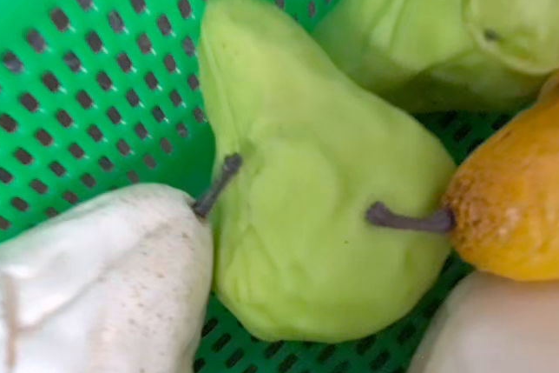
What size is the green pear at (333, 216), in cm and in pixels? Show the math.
Real size ≈ 7.0 cm
Edges: (322, 51), (342, 340)
Size in the image = √((342 − 322)² + (340 − 51)²) = 290 px
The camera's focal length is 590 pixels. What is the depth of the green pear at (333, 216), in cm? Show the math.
Distance from the camera = focal length × real size ÷ size in the image = 590 × 7.0 ÷ 290 = 14.2 cm
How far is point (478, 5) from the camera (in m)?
0.126
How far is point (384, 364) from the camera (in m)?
0.192
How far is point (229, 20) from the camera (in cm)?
15.3
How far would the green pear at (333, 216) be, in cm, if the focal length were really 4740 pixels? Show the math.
Distance from the camera = focal length × real size ÷ size in the image = 4740 × 7.0 ÷ 290 = 114.4 cm
